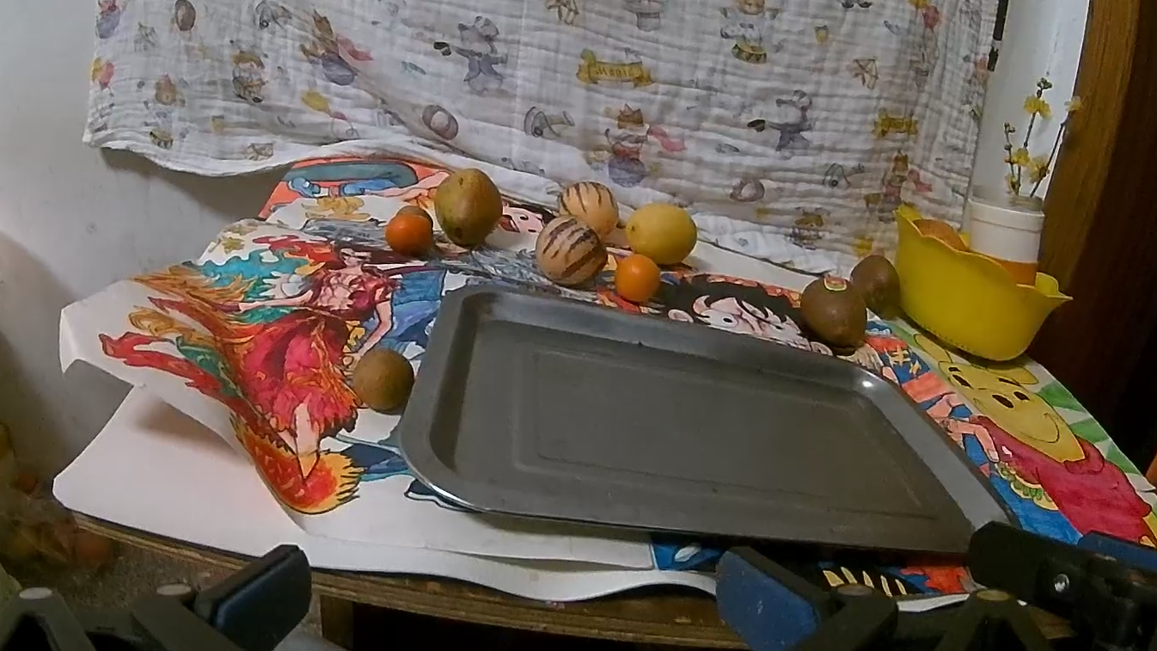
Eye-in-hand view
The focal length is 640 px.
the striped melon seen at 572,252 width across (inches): 1.9
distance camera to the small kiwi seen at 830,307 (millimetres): 449
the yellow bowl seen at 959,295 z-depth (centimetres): 48.2
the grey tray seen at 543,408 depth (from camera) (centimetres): 29.9
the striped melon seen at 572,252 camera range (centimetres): 42.6
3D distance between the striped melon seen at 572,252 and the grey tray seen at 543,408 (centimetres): 16.7
